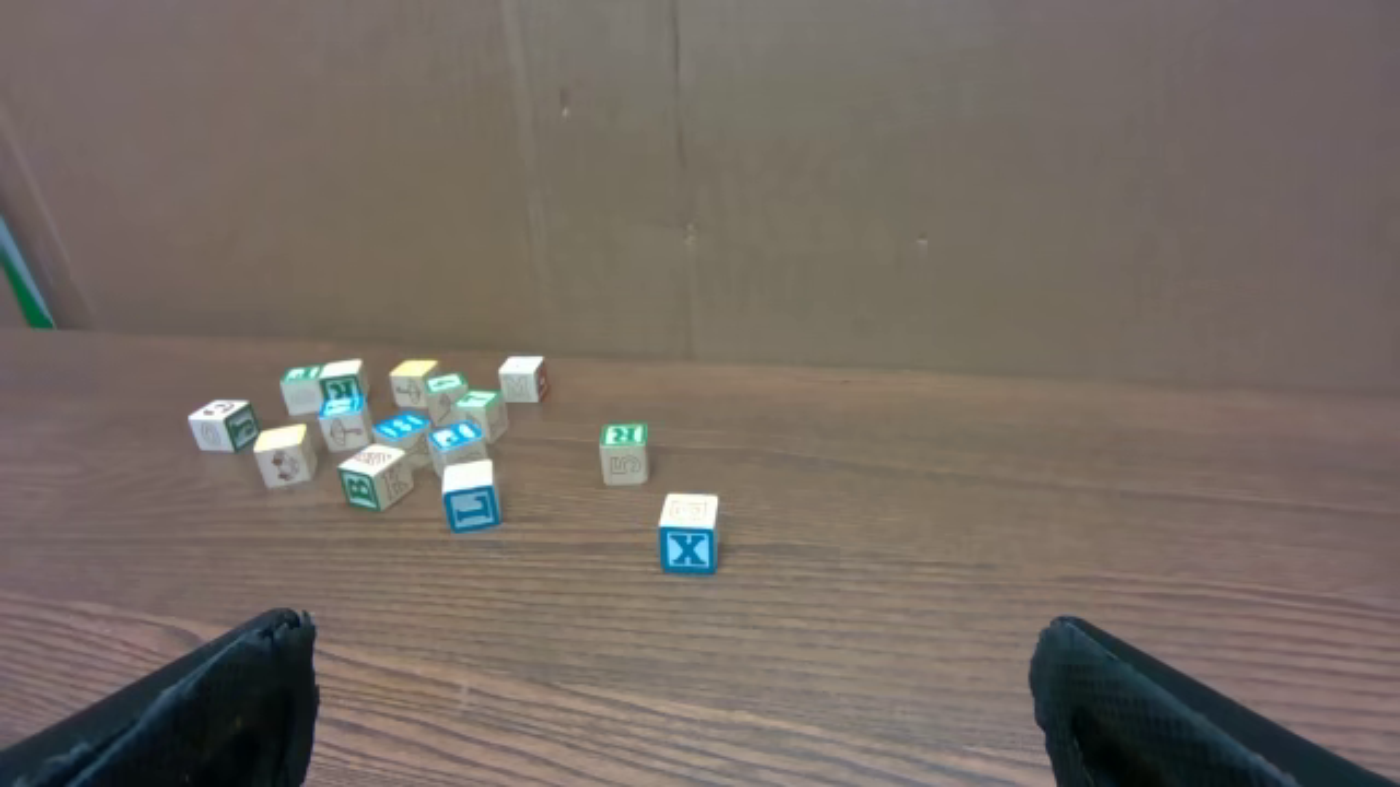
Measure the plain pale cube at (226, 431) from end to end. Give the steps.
Real size ≈ 4.1 cm
Edge pixels: (214, 401), (235, 452)
Size in pixels = √((235 - 214)² + (452 - 401)²) = 55 px
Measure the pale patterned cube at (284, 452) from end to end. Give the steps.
Real size ≈ 3.9 cm
Edge pixels: (279, 430), (293, 485)
Size in pixels = √((293 - 279)² + (485 - 430)²) = 57 px
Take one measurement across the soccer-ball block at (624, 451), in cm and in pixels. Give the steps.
Real size ≈ 3.9 cm
Edge pixels: (624, 425), (624, 484)
Size in pixels = 484 - 425 = 59 px
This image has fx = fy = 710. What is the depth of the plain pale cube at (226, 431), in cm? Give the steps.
Distance from the camera = focal length · real size / size in pixels = 710 · 4.1 / 55 = 52.9 cm
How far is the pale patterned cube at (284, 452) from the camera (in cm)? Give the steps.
Distance from the camera = focal length · real size / size in pixels = 710 · 3.9 / 57 = 48.6 cm
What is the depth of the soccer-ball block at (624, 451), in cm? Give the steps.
Distance from the camera = focal length · real size / size in pixels = 710 · 3.9 / 59 = 46.9 cm
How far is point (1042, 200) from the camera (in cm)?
52.9
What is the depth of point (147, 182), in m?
0.76
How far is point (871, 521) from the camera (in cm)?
42.1
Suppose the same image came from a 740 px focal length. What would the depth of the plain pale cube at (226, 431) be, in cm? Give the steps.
Distance from the camera = focal length · real size / size in pixels = 740 · 4.1 / 55 = 55.2 cm
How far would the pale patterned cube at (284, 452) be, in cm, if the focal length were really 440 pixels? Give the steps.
Distance from the camera = focal length · real size / size in pixels = 440 · 3.9 / 57 = 30.1 cm
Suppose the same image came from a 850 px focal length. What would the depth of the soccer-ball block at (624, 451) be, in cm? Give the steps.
Distance from the camera = focal length · real size / size in pixels = 850 · 3.9 / 59 = 56.2 cm
